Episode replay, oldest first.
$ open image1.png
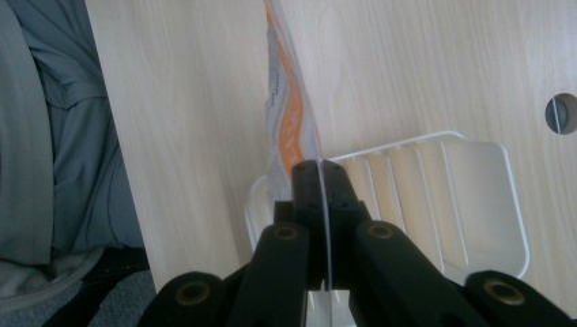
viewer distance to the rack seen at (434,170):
28.8 centimetres
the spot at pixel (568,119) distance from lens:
36.1 centimetres
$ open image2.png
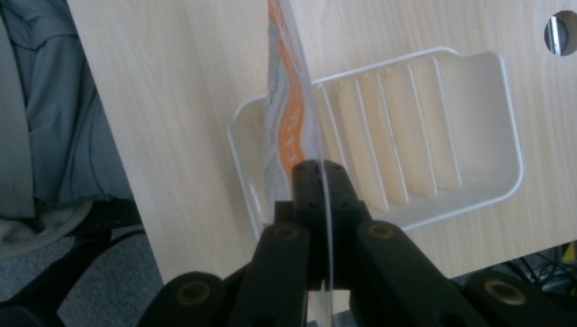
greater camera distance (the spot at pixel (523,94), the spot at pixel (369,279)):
the spot at pixel (523,94)
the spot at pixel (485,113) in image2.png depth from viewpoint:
26.9 centimetres
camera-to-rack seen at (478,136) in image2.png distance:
28.2 centimetres
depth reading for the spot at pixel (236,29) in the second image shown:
30.9 centimetres
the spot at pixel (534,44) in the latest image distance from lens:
34.0 centimetres
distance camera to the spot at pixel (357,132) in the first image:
34.1 centimetres
